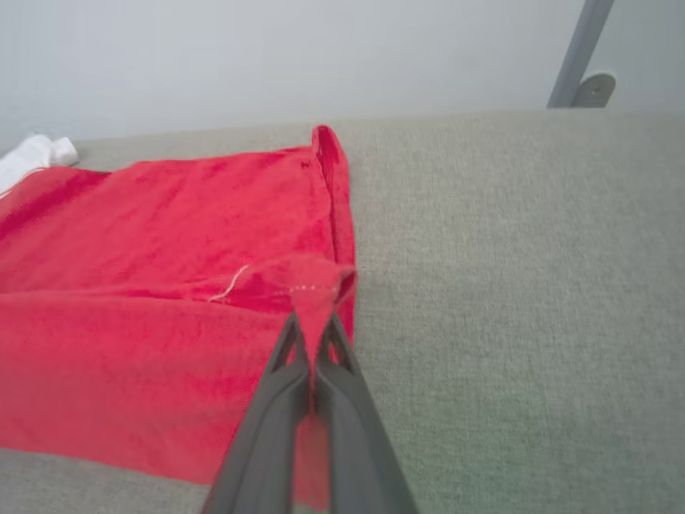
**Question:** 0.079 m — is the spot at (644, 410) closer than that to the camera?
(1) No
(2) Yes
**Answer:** 1

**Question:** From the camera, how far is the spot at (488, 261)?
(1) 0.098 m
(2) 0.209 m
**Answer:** 2

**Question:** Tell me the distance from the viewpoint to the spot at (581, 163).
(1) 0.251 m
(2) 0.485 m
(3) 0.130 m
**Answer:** 1

